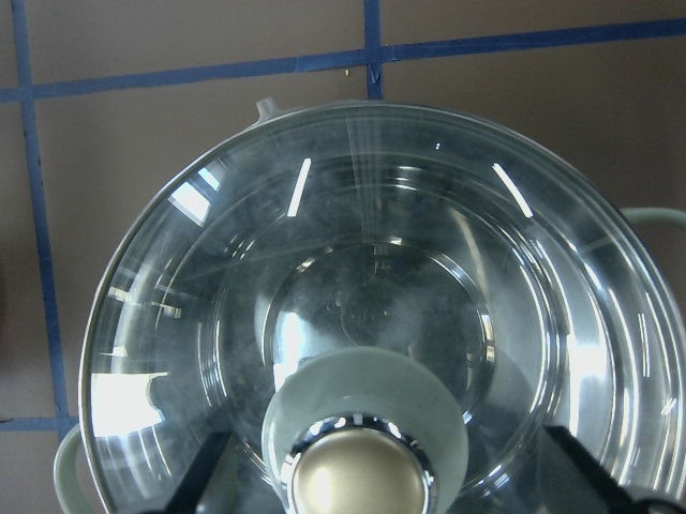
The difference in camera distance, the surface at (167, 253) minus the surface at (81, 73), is -12.2 cm.
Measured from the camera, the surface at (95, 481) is 20.5 cm away.
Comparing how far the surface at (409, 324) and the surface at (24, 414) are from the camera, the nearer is the surface at (409, 324).
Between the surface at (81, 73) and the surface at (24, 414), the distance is 25.1 cm.
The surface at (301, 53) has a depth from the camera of 32.1 cm.
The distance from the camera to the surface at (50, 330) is 35.5 cm.
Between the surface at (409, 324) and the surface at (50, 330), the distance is 25.9 cm.
